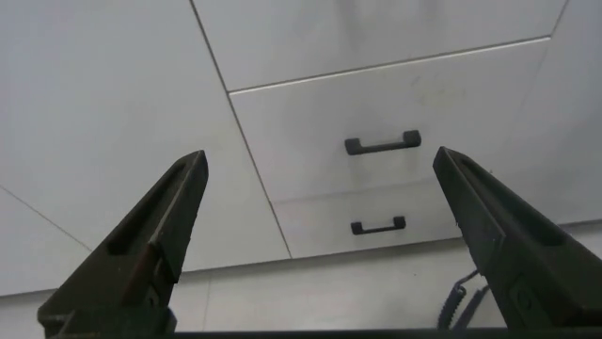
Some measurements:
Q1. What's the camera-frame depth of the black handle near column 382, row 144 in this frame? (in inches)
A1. about 16.1 inches

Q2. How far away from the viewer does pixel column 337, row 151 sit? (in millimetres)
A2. about 431 millimetres

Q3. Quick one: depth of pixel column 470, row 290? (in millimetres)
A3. about 642 millimetres

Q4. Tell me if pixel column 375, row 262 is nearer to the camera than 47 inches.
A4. yes

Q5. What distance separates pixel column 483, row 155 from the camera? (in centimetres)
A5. about 45.1 centimetres

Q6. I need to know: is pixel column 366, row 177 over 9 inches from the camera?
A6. yes

